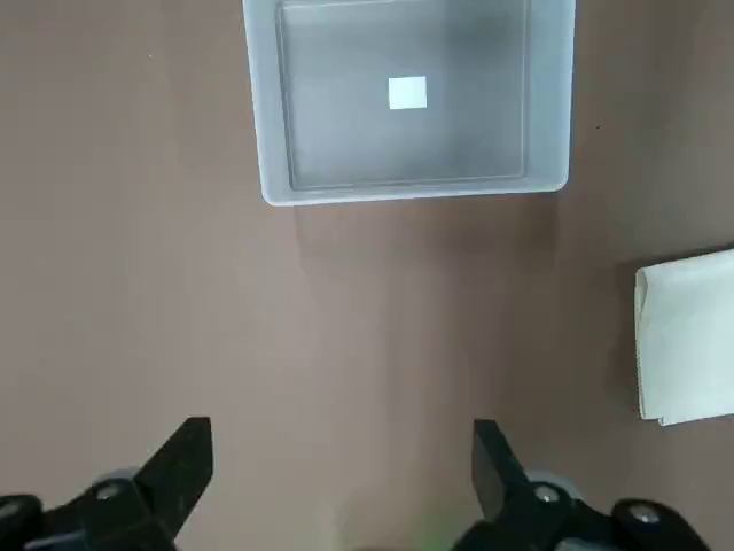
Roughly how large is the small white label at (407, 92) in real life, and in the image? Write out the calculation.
Real size ≈ 4.5 cm
Edges: (388, 93), (425, 92)
Apparent size = √((425 − 388)² + (93 − 92)²) = 37 px
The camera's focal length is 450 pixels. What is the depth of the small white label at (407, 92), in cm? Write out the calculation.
Distance from the camera = focal length × real size ÷ apparent size = 450 × 4.5 ÷ 37 = 54.7 cm
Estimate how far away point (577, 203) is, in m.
0.563
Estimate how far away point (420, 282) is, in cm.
58.6
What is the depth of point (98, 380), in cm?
62.1
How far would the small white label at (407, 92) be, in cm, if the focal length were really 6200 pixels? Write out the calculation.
Distance from the camera = focal length × real size ÷ apparent size = 6200 × 4.5 ÷ 37 = 754.1 cm
